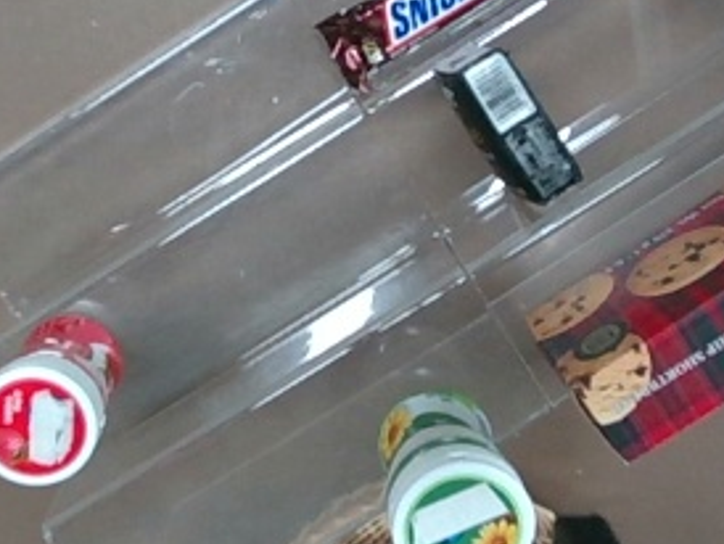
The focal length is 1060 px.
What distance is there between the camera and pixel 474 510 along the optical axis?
1.245 feet

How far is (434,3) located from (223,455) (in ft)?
0.795

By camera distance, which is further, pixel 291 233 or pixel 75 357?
pixel 291 233

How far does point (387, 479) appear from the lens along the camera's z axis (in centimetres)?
44.8

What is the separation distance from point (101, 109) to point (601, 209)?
27.7cm

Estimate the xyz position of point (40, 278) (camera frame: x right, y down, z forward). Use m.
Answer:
(-0.182, 0.004, 0.591)

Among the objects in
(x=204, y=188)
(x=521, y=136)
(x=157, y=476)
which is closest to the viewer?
(x=521, y=136)

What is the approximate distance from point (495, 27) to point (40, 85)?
25.2cm

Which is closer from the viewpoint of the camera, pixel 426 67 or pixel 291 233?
pixel 426 67

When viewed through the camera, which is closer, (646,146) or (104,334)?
(104,334)

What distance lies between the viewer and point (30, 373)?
0.427 meters

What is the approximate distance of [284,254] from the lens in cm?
59.4

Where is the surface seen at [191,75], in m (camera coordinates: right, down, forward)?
(-0.094, -0.108, 0.567)

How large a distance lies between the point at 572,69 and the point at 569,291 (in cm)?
14.6

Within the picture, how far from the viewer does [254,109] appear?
57.3 centimetres

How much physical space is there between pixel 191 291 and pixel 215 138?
0.289ft

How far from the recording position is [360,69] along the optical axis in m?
0.505

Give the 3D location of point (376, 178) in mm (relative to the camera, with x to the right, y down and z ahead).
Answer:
(8, -53, 589)

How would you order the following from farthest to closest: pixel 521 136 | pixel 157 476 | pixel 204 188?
1. pixel 204 188
2. pixel 157 476
3. pixel 521 136

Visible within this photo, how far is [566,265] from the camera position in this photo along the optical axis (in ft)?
1.856

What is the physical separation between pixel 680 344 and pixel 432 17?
198mm

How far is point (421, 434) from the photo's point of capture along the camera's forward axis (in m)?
0.413

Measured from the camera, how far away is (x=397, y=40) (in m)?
0.499
